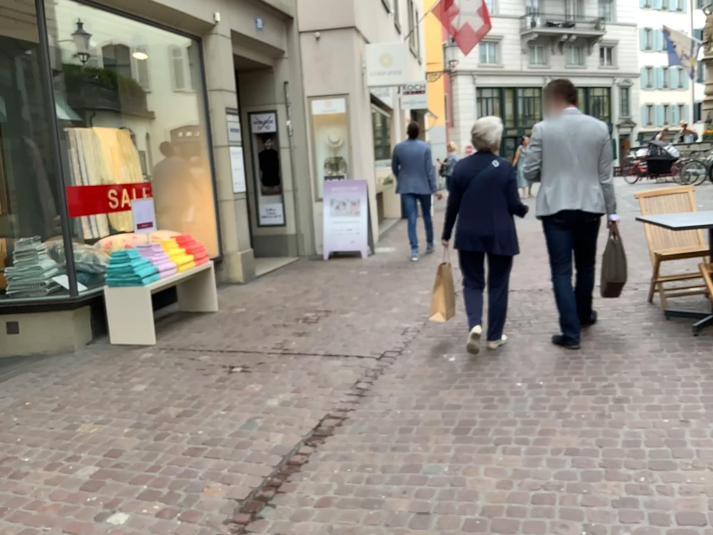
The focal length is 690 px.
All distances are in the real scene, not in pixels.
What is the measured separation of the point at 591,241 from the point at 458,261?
0.92 meters

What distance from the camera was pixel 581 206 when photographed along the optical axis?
462 cm

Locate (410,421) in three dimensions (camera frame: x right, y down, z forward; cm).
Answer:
(29, 83, 372)

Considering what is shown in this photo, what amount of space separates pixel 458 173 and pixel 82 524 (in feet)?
10.0

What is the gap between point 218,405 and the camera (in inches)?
166

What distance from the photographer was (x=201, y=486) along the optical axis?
3257 millimetres

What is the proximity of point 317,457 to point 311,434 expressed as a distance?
0.29 meters

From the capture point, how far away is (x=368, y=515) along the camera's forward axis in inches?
111

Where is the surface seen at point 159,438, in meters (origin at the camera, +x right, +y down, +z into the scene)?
(-1.08, 0.93, 3.81)

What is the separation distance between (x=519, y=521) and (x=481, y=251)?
2.33 meters

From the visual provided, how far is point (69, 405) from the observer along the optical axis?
14.2ft

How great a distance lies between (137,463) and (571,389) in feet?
7.73

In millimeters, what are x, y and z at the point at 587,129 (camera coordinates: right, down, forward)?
(1540, -921, 4574)

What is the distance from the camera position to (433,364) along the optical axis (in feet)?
15.1

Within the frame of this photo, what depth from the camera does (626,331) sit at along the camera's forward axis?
4.88m

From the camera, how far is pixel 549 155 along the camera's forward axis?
459cm

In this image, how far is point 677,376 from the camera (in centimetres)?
388

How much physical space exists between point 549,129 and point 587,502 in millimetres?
2674
